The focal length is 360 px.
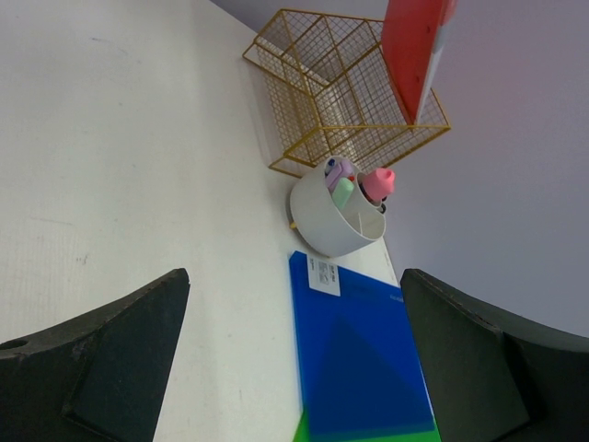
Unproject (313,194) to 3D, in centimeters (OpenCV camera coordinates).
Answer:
(2.1, -4.2, 52.5)

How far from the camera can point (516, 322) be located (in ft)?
0.290

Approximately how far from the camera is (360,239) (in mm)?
518

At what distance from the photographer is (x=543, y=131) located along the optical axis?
599 mm

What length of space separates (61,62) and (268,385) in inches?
16.90

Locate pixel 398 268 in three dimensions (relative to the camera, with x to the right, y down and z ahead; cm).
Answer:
(20.5, 9.2, 74.3)

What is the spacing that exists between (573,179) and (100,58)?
0.697 meters

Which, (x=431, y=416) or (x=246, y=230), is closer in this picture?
(x=246, y=230)

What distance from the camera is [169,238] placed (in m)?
0.400

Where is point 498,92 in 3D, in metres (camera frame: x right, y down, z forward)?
(0.368, -0.242, 0.661)

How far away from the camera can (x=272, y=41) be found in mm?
823

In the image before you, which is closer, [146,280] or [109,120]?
[146,280]

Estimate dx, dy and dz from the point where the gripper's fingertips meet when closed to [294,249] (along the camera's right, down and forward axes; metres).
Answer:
(-0.005, 0.015, 0.396)

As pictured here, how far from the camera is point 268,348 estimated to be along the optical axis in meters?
0.430

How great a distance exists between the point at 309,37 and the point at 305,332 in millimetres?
683

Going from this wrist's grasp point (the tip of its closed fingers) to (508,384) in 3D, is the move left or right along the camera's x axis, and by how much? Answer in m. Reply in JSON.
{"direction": "right", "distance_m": 0.046}

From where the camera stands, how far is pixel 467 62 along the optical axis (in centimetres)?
71.2

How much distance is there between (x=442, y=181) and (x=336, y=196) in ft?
1.047

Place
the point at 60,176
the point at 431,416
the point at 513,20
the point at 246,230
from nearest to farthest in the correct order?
the point at 60,176, the point at 246,230, the point at 431,416, the point at 513,20

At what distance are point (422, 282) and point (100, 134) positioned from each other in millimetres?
392

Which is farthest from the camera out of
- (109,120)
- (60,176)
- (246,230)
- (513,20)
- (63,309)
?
(513,20)

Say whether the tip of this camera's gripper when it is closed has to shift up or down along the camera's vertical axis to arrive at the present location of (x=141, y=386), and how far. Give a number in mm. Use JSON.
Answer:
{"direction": "down", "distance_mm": 24}

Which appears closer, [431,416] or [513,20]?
[431,416]

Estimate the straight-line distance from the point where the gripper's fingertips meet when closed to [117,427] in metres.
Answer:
0.078

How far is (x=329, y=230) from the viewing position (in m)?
0.517

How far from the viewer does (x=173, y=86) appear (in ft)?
1.679

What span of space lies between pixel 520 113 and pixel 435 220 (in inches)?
9.27
